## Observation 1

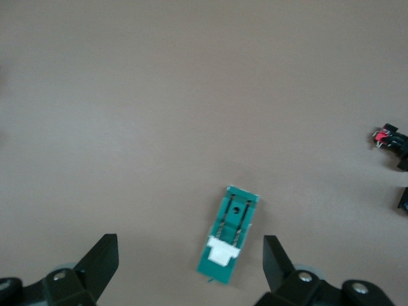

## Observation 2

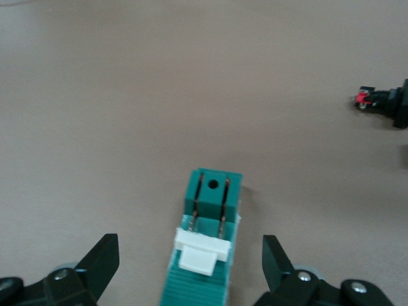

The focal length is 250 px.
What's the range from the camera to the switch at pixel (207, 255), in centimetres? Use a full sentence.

The photo places the switch at pixel (207, 255) at a depth of 16.6 centimeters.

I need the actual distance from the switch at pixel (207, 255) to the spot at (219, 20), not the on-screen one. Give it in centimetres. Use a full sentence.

The distance from the switch at pixel (207, 255) to the spot at (219, 20) is 43.7 centimeters.

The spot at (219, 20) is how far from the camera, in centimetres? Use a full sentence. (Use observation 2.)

Looking through the camera, the spot at (219, 20) is about 46.2 centimeters away.

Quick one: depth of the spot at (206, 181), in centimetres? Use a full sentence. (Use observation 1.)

The estimated depth of the spot at (206, 181) from the camera is 36.5 centimeters.

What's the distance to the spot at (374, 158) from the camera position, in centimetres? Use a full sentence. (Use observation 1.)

The camera is separated from the spot at (374, 158) by 34.5 centimeters.

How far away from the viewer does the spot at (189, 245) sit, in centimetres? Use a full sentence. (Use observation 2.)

The distance between the lens and the spot at (189, 245) is 16.9 centimeters.

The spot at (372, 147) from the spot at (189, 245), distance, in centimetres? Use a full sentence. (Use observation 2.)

A string stretched from the spot at (372, 147) to the spot at (189, 245) would measure 23.0 centimeters.

